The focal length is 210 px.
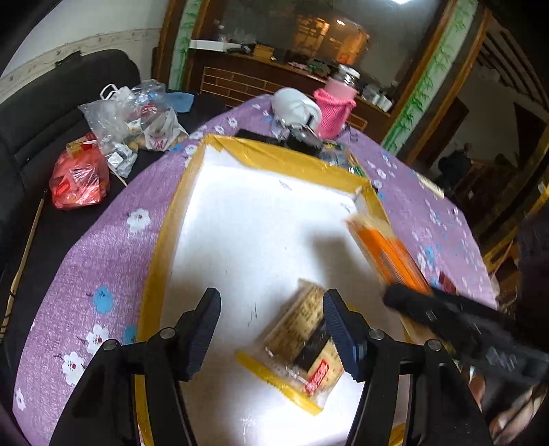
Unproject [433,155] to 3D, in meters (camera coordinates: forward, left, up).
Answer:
(3.374, -3.604, 1.809)

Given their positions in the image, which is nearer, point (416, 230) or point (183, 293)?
point (183, 293)

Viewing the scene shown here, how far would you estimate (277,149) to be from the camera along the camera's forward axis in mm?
250

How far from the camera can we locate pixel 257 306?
16.6 centimetres

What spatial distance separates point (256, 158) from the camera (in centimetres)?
25.3

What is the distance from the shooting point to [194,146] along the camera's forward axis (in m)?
0.26

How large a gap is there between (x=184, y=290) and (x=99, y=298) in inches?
2.97

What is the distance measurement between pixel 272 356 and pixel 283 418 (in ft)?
0.18

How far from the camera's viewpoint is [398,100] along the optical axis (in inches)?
32.65

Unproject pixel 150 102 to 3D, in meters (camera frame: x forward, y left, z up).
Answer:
(0.680, 0.534, 0.597)

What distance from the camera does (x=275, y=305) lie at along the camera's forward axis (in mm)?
172

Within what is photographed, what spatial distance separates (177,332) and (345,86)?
1.587ft

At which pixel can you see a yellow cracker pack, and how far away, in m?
(301,347), 0.141 m

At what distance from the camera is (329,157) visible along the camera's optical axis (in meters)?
0.32

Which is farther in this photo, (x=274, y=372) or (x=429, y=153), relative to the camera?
(x=429, y=153)

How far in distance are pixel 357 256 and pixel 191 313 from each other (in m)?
0.20

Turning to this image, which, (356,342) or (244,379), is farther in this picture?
(244,379)

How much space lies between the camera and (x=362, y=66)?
860 millimetres
